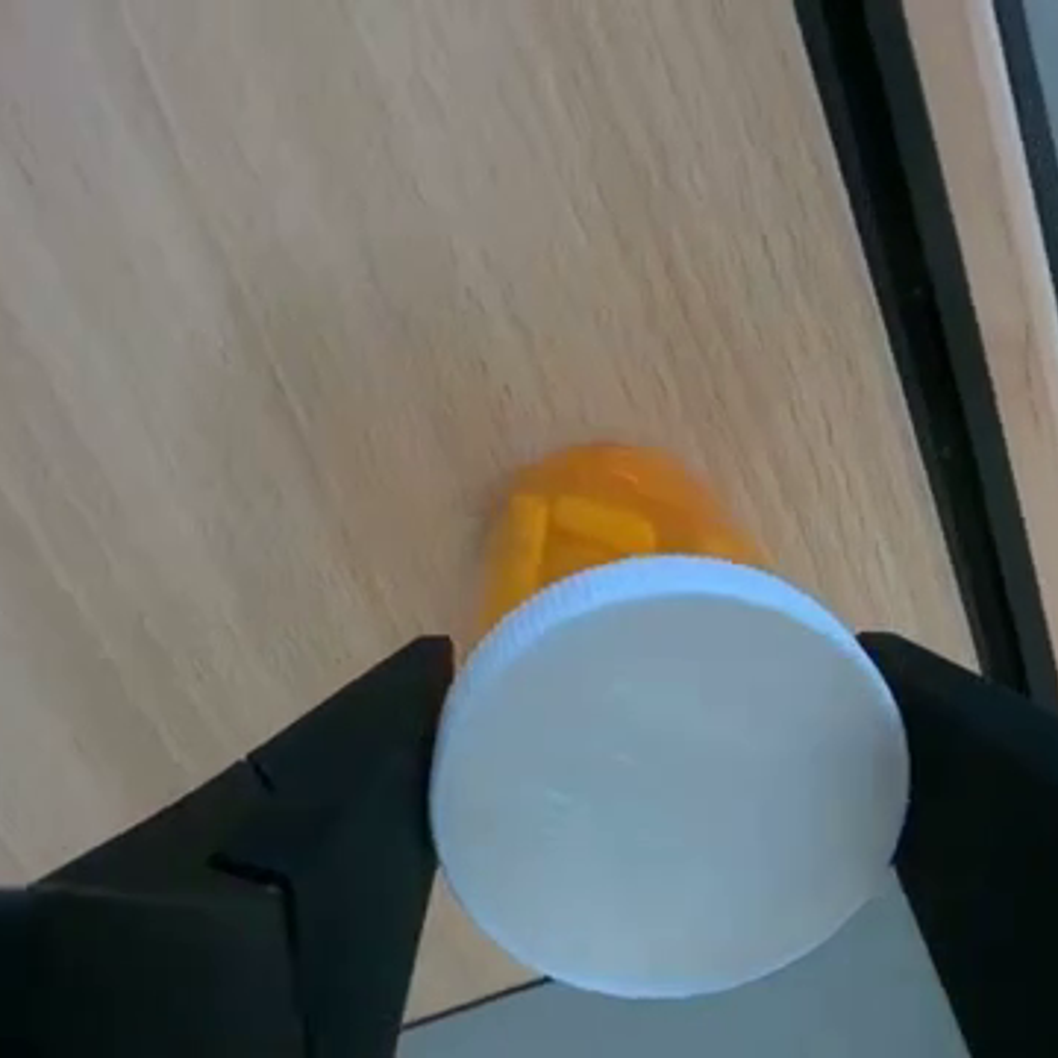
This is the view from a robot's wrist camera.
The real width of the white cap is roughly 44 millimeters.
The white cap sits 86 millimeters from the camera.
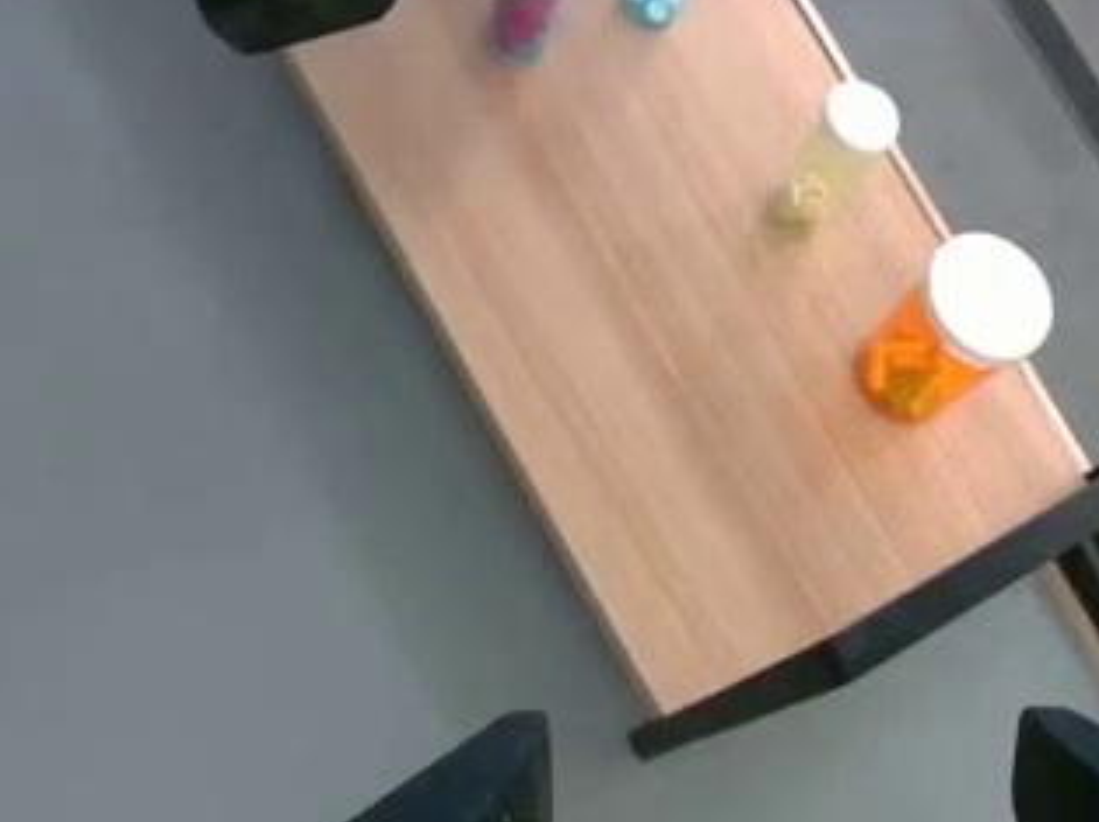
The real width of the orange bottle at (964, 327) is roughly 36 millimeters.
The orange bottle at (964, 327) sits 361 millimeters from the camera.
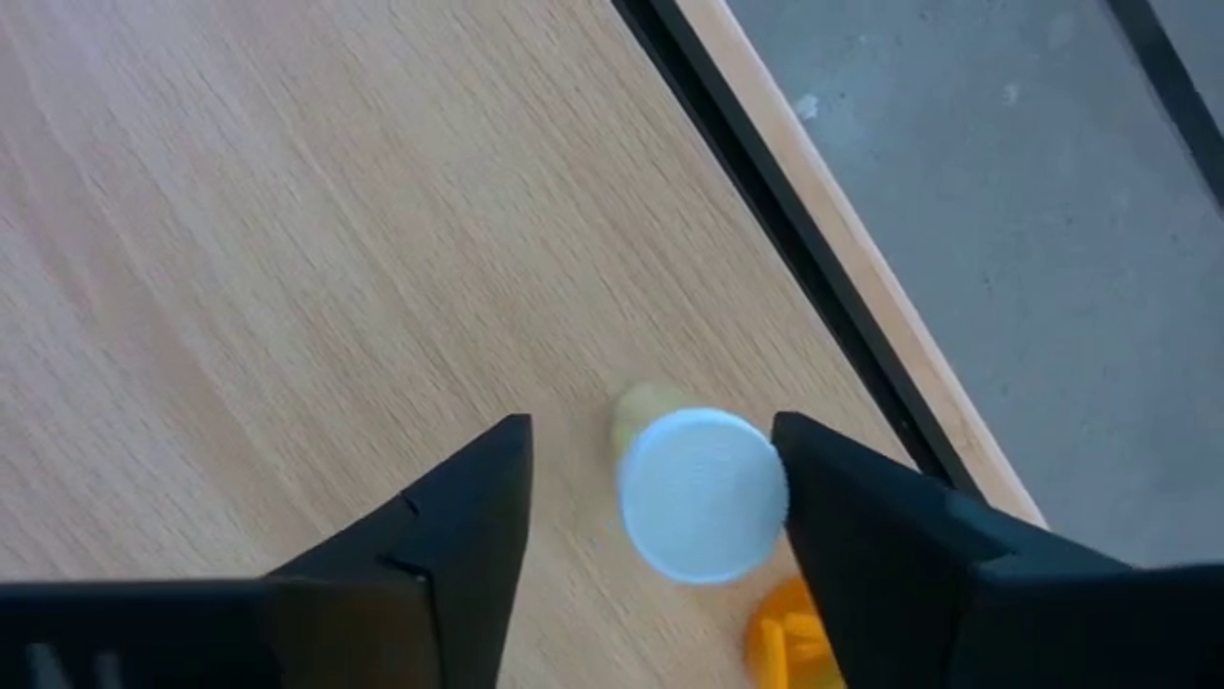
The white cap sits 96 millimeters from the camera.
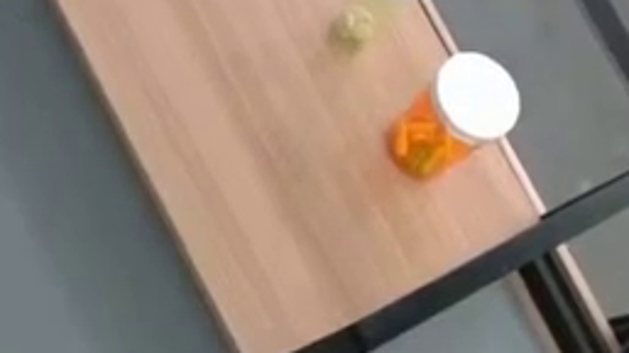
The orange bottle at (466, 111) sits 377 millimeters from the camera.
